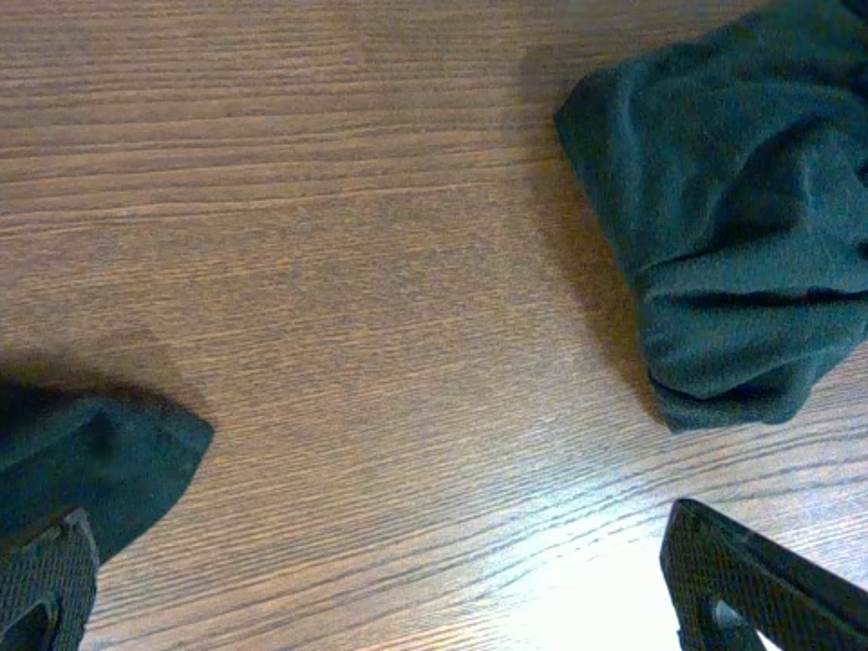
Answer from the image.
In the wrist camera's image, what's the vertical gap between the green cloth at pixel (x=762, y=143) and the gripper's pointing direction?
(A) down by 38 mm (B) up by 38 mm
(B) up by 38 mm
Is the gripper going to be short of the green cloth at pixel (x=762, y=143) even after moving 280 mm in the direction it points?
(A) No (B) Yes
(A) No
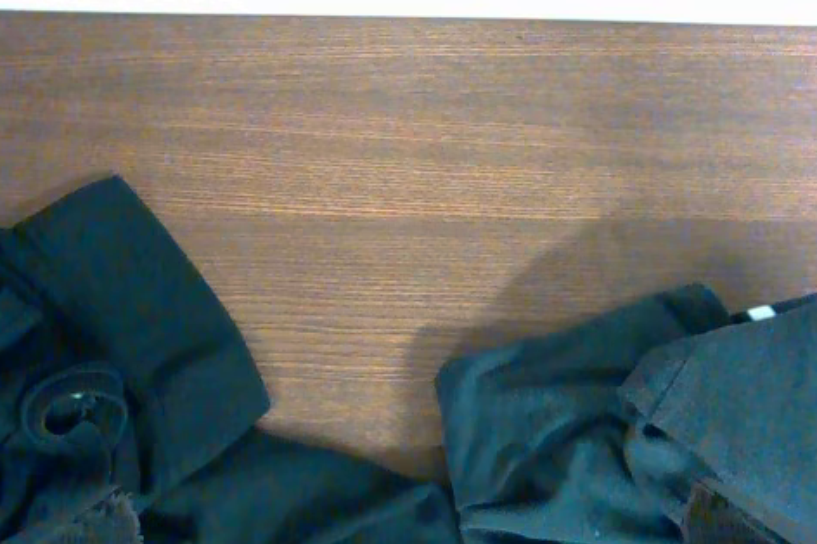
Is the gripper going to be short of the cloth at pixel (x=800, y=404) even after moving 70 mm in the direction it points?
(A) No (B) Yes
(B) Yes
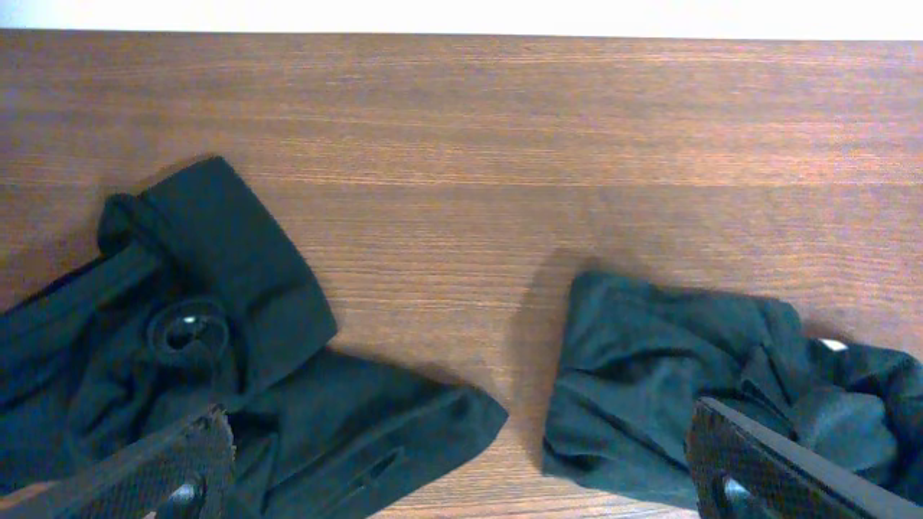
Is the gripper going to be short of the cloth at pixel (x=665, y=346) even after moving 500 mm in the direction it points?
(A) Yes (B) No
(B) No
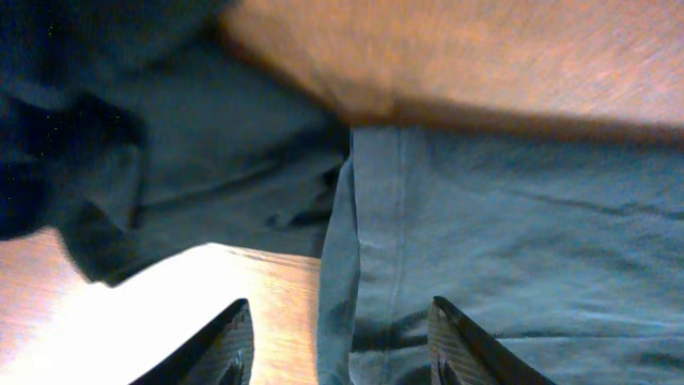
Is the gripper going to be short of the cloth at pixel (x=524, y=228) even after moving 200 mm in the direction it points?
(A) Yes (B) No
(B) No
